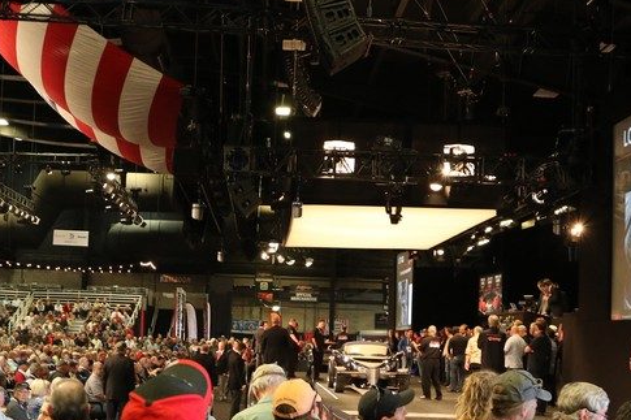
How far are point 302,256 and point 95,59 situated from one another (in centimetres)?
2986

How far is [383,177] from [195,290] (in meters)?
23.8

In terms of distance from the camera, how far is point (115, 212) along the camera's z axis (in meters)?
37.2

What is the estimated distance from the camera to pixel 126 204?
27.7 metres

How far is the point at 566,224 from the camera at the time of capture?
17365 mm

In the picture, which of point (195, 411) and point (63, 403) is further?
point (63, 403)

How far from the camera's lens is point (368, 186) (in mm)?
17885

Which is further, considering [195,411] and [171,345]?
[171,345]

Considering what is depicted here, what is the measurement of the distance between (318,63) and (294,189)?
5.47 m

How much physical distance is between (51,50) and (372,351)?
8.57 metres

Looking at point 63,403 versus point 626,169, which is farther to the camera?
point 626,169

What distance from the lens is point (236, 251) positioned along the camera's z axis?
3444cm

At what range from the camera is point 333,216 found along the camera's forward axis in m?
19.6

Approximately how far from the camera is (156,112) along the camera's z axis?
13.5 meters

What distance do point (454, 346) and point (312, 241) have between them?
6243 mm

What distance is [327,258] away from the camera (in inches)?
1702

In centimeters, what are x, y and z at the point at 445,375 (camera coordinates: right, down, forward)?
(293, 372, 2164)

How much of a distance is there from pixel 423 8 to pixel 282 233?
891 cm

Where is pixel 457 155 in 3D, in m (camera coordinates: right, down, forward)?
(2.38, -0.91, 16.47)

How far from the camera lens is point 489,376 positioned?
168 inches

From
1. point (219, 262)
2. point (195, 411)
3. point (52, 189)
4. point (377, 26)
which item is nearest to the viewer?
point (195, 411)

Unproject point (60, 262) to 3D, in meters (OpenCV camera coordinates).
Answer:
(-9.83, 1.99, 36.57)

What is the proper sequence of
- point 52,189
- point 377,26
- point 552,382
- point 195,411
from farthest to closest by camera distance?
point 52,189 > point 552,382 > point 377,26 > point 195,411
